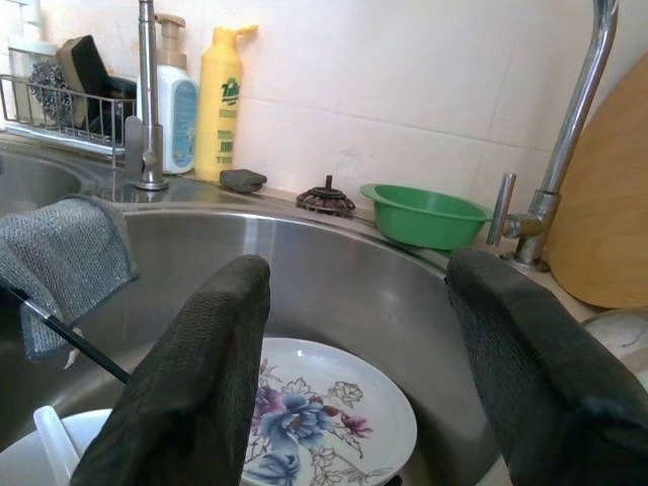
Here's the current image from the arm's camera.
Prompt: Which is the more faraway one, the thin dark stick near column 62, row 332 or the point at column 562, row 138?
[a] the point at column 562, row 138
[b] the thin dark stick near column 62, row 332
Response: a

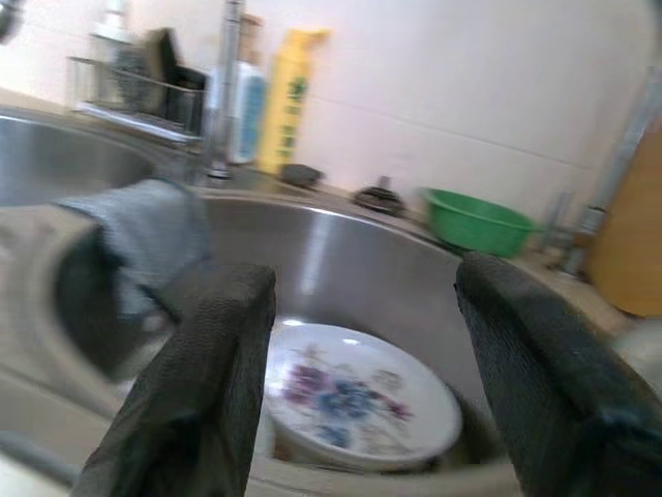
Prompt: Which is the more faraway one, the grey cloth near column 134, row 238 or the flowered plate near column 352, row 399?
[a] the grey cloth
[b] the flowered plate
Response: b

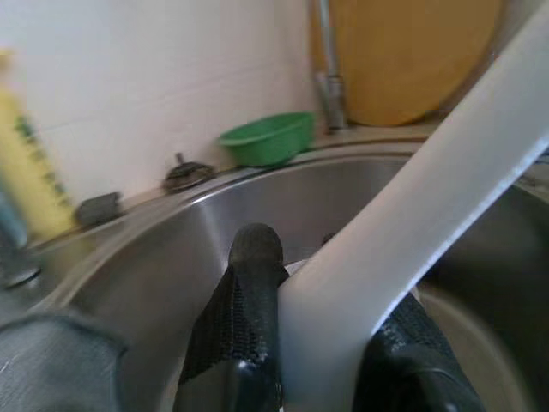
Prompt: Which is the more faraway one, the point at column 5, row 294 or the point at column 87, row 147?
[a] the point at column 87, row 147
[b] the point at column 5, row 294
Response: a

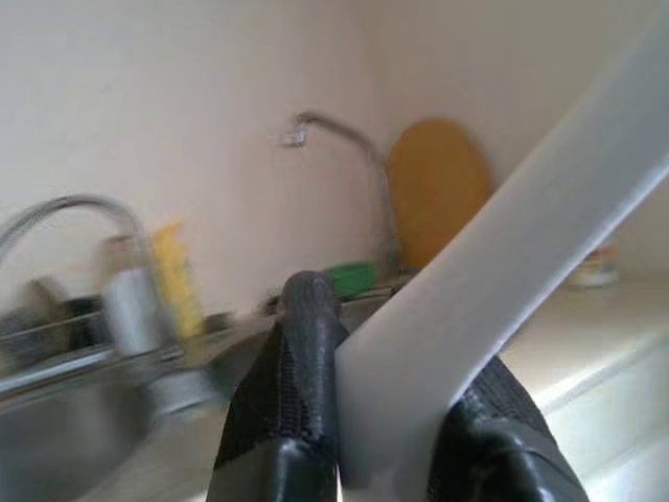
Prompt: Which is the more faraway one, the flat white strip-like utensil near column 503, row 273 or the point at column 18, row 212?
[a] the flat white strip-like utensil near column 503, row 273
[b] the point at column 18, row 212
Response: b

